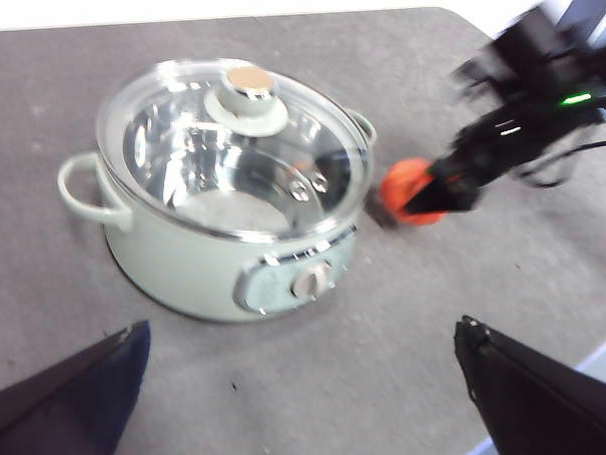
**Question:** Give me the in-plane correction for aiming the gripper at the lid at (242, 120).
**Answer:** 50 mm left and 34 mm up in the gripper's own frame.

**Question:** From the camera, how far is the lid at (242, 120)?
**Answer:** About 369 mm from the camera.

